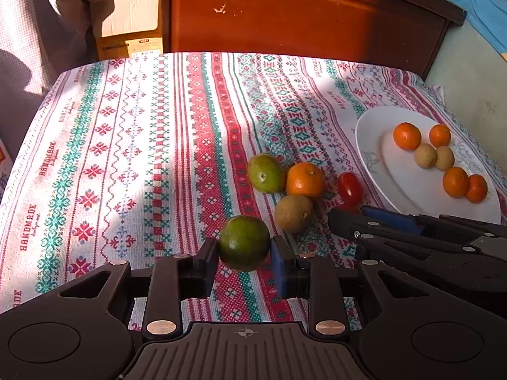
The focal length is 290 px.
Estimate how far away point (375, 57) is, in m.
0.404
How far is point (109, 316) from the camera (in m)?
0.062
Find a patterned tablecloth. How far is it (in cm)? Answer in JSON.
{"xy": [122, 154], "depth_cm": 23.5}
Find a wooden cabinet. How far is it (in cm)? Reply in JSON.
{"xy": [300, 11], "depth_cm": 33.8}
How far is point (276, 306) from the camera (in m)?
0.168
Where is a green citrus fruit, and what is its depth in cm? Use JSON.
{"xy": [244, 242], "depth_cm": 14.0}
